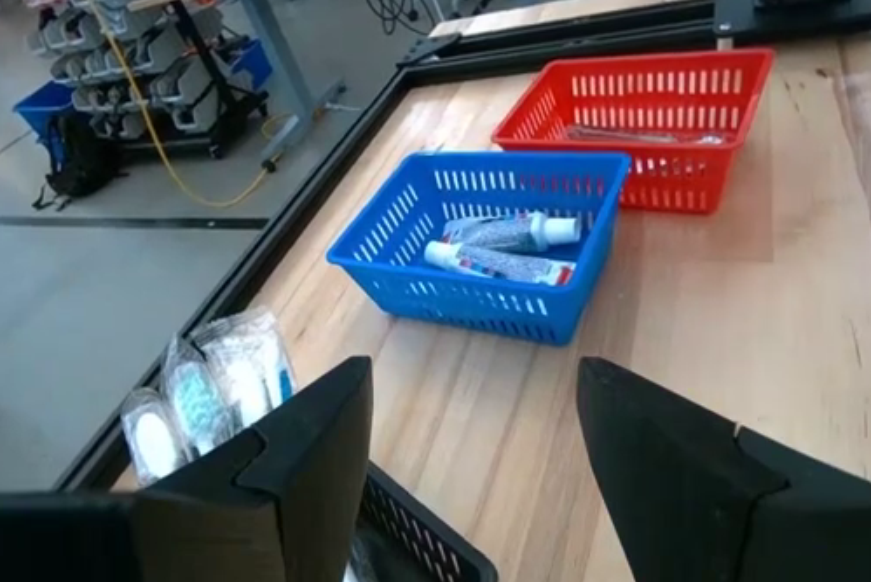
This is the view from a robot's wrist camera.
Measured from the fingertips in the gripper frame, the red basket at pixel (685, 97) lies 0.17 m to the right, 0.05 m up and 0.32 m forward.
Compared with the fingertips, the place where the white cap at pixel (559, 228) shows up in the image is higher.
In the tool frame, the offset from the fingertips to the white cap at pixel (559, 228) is 0.07 m to the right, 0.03 m down and 0.24 m forward.
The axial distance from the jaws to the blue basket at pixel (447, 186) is 0.30 m.
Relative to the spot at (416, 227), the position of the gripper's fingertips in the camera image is lower.
